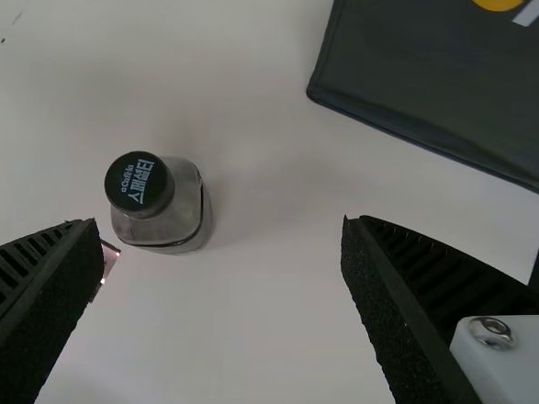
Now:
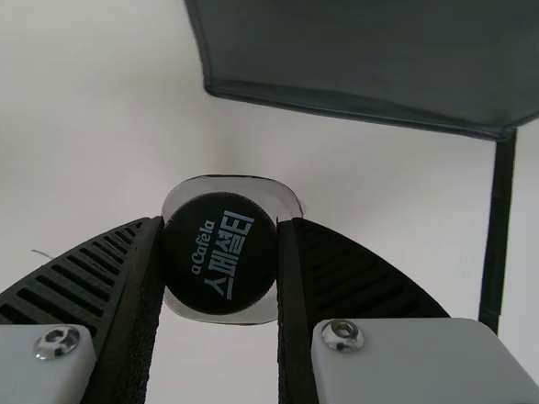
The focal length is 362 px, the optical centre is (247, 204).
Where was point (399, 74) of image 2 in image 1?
[486, 116]
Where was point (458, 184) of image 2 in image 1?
[507, 227]
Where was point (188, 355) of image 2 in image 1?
[239, 312]
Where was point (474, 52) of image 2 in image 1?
out of view
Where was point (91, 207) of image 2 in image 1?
hidden
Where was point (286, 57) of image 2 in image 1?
[394, 80]
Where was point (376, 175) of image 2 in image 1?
[437, 202]
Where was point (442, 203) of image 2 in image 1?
[489, 240]
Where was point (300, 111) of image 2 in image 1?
[382, 131]
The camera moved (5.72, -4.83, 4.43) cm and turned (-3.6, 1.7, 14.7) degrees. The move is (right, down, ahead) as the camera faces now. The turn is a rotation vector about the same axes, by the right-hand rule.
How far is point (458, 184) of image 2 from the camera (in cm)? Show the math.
Same point in image 1: (507, 227)
Lens distortion: small
Corrected for the turn = (507, 227) rotated by (3.6, -1.7, -14.7) degrees = (487, 140)
Parallax in y = 140 - 184 = -44 px
Pixels from centre = 140 - 204 = -64 px
Depth = (focal length * move down - pixels from centre * move ahead) / parallax = (362 * (-4.83) - (-64) * 4.43) / (-44) = (-1748.46 - (-283.52)) / (-44) = -1464.94 / (-44) = 33.3 cm
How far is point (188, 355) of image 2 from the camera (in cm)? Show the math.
Same point in image 1: (239, 312)
Lens distortion: small
Corrected for the turn = (239, 312) rotated by (3.6, -1.7, -14.7) degrees = (253, 288)
Parallax in y = 288 - 355 = -67 px
Pixels from centre = 288 - 204 = 84 px
Depth = (focal length * move down - pixels from centre * move ahead) / parallax = (362 * (-4.83) - 84 * 4.43) / (-67) = (-1748.46 - 372.12) / (-67) = -2120.58 / (-67) = 31.7 cm
